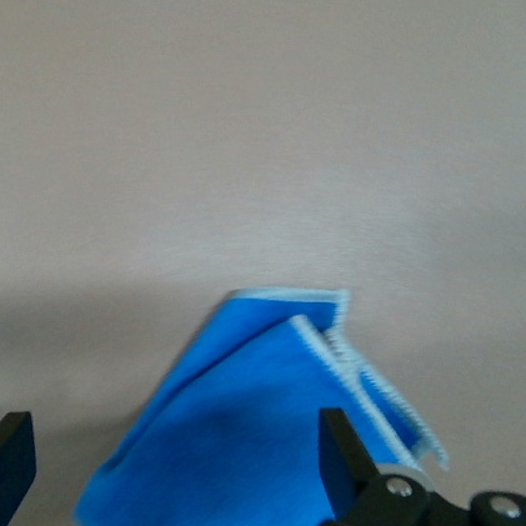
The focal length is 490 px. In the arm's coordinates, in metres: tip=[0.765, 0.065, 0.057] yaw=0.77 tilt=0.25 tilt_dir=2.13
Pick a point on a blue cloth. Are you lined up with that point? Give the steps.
Blue cloth: pixel (216, 460)
Going straight down, the gripper lands at: (179, 393)
Offset right in the picture ≈ 0.015 m
Offset up in the picture ≈ -0.026 m
Picture right, in the arm's axes = (cos(yaw), sin(yaw)) = (cos(0.77), sin(0.77)) = (0.718, 0.696)
Picture up, in the arm's axes = (-sin(yaw), cos(yaw)) = (-0.696, 0.718)
Move = offset right × picture right + offset up × picture up = 0.015 × (0.718, 0.696) + (-0.026) × (-0.696, 0.718) = (0.029, -0.008) m
Target = tip + move = (0.765, 0.065) + (0.029, -0.008) = (0.794, 0.057) m
Length of the move = √(0.029² + (-0.008)²) = 0.030 m
Lined up (within 0.02 m)? 0.030 ≥ 0.02, so no
